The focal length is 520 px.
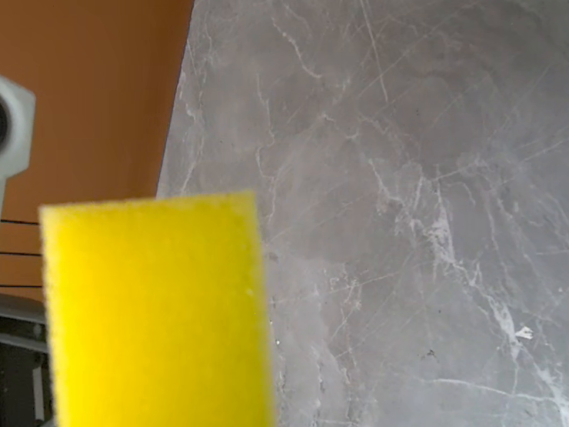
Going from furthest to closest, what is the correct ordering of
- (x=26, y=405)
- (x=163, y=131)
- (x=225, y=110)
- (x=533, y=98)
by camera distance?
(x=163, y=131) → (x=225, y=110) → (x=533, y=98) → (x=26, y=405)

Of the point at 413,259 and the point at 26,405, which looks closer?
the point at 26,405

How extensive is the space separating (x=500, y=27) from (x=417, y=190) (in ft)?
0.30

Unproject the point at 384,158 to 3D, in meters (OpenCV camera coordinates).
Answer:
(0.061, -0.032, 0.358)

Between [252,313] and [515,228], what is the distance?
0.26 m

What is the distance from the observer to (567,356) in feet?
0.89

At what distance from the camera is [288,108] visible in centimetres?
42.9

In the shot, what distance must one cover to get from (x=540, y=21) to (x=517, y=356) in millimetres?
162

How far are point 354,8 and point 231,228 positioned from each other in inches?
14.09

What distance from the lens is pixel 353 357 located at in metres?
0.36

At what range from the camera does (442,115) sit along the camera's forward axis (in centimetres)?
33.3

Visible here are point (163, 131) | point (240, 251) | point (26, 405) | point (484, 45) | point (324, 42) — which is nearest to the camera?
point (240, 251)

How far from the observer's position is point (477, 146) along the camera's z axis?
31.6cm

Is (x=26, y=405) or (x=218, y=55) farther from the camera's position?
(x=218, y=55)

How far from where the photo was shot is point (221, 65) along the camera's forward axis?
0.50 metres

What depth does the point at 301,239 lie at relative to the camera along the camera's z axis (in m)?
0.41

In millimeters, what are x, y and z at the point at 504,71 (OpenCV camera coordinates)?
(114, -70, 311)

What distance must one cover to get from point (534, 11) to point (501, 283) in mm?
133

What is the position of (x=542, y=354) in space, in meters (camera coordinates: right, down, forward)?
(0.126, 0.067, 0.279)

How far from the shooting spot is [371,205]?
36.1 centimetres

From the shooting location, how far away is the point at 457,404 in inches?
11.97

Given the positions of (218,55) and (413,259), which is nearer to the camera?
(413,259)

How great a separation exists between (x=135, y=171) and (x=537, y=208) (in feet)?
1.50
